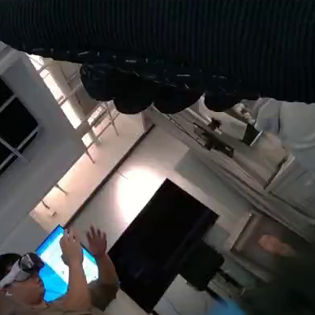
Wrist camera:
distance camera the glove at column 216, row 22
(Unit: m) It's 0.059 m away.
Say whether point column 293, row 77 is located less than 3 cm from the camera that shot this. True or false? false
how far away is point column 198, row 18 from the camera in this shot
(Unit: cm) About 6.0 cm.
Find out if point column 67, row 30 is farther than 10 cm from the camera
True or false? false
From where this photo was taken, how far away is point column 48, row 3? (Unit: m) Roughly 0.071 m from the viewpoint.
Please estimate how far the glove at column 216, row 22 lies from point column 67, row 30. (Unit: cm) Best guess: 3.3 cm.
